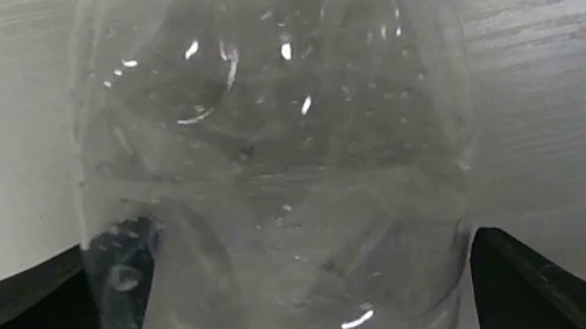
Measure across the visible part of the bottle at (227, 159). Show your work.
Actual size ≈ 8.2 cm
Edges: (78, 159), (467, 159)
Size in the image = 467 - 78 = 389 px
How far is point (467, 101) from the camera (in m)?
0.139
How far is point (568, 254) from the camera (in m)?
0.165
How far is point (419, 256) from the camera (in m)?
0.135
